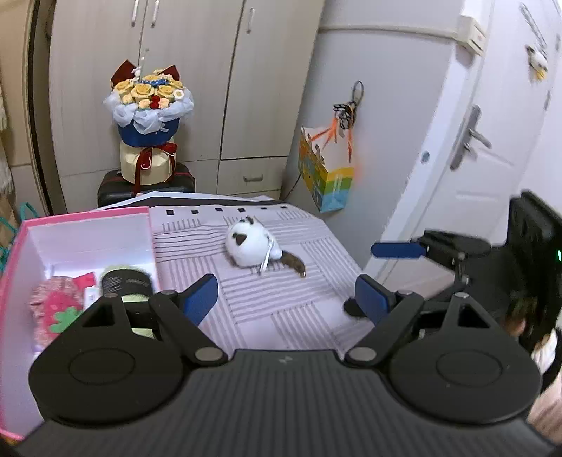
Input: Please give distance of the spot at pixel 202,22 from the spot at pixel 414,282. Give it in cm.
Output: 136.4 centimeters.
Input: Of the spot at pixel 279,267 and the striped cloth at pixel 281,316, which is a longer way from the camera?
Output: The spot at pixel 279,267.
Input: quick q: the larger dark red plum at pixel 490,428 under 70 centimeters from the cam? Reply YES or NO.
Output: I can't tell, because I don't see any larger dark red plum.
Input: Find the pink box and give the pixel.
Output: 88,214
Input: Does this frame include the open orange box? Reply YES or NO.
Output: NO.
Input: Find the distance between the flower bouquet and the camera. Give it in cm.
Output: 58.8 centimeters.
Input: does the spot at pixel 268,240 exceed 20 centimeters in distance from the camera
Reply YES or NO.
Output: YES.
